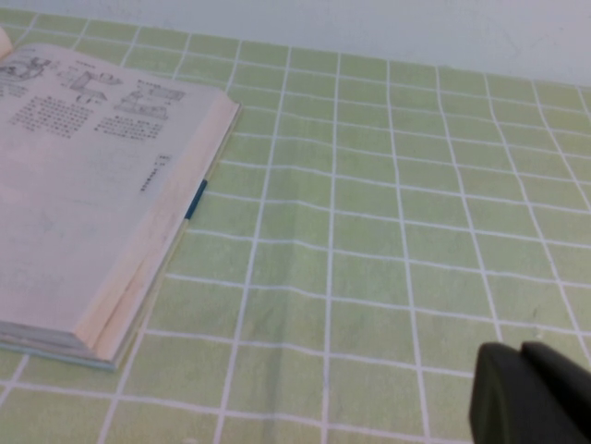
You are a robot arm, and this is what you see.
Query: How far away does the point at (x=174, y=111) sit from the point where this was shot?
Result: Approximately 42.2 cm.
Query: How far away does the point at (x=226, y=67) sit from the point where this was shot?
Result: Approximately 51.4 cm.
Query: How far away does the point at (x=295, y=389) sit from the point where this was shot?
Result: Approximately 27.3 cm.
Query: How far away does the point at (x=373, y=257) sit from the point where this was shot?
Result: Approximately 35.0 cm.
